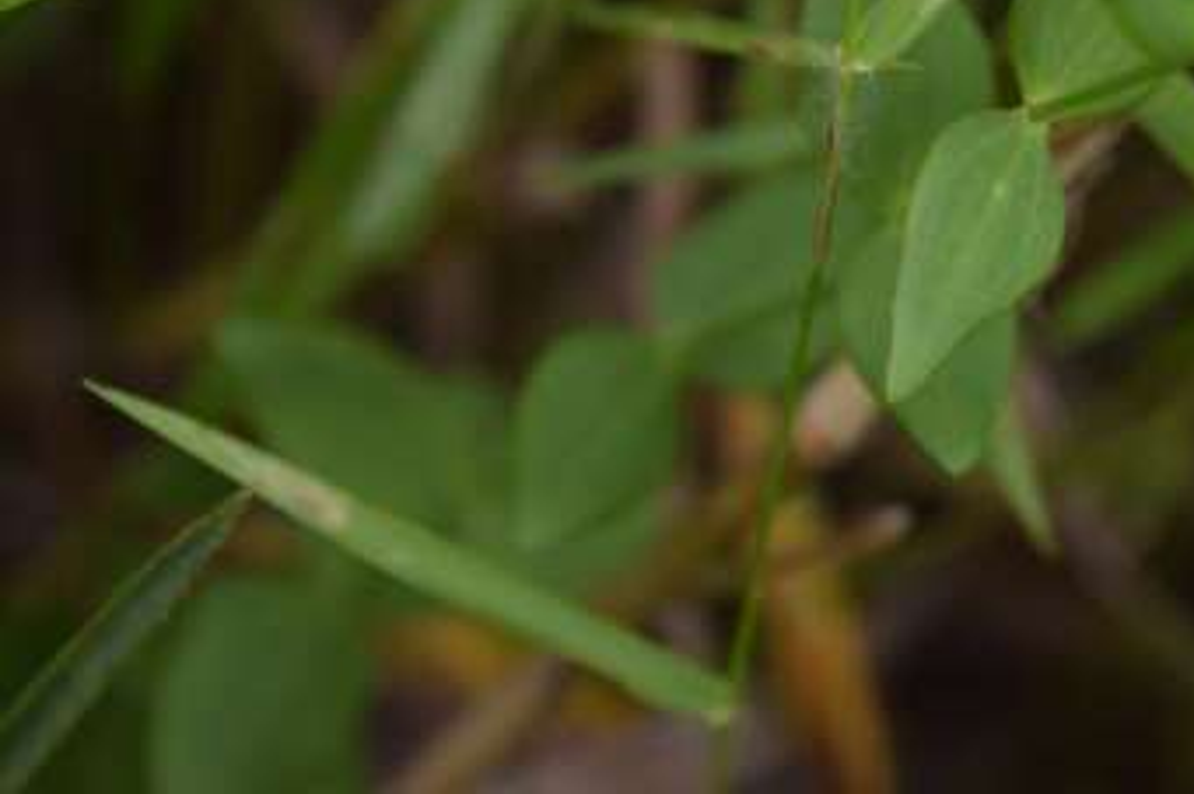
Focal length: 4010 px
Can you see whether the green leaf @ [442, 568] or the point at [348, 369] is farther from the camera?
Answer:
I'd go with the point at [348, 369].
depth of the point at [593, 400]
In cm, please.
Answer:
20.1 cm from the camera.
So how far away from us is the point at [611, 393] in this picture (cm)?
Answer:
Somewhere near 20.1 cm.
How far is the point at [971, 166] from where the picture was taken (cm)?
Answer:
Looks like 15.7 cm.
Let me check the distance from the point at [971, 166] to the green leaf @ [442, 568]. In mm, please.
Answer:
About 37 mm apart.
